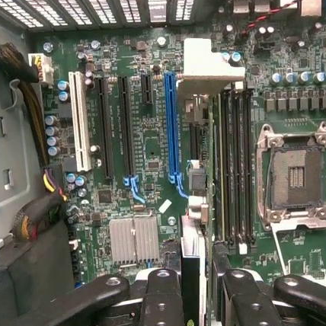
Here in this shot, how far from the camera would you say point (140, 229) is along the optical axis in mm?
284

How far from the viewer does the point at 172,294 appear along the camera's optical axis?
0.305ft

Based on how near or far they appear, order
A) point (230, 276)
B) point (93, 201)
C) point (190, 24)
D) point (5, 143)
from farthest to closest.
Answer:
point (93, 201) > point (190, 24) > point (5, 143) > point (230, 276)

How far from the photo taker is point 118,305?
0.096 meters

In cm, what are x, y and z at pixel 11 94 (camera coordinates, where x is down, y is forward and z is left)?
(-5.4, 23.9, 11.8)

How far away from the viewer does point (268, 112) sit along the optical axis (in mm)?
275

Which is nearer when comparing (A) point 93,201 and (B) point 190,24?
(B) point 190,24

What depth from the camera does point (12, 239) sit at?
0.219 meters

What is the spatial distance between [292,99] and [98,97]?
0.577ft

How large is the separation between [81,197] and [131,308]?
0.199m

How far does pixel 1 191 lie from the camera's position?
218 millimetres

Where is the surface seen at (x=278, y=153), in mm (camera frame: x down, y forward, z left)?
(-9, 277, -109)

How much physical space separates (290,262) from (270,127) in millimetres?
137

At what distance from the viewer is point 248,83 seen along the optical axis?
255 mm

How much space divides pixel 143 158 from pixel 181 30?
12.0 centimetres

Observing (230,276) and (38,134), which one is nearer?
(230,276)

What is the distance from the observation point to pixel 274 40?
10.51 inches

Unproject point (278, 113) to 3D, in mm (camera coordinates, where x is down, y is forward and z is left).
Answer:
(-46, 275, -108)

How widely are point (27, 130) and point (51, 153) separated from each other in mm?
28

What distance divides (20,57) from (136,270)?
20.9 centimetres

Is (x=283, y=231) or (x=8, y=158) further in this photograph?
(x=283, y=231)

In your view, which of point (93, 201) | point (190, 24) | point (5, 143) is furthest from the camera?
point (93, 201)

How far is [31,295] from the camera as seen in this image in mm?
193
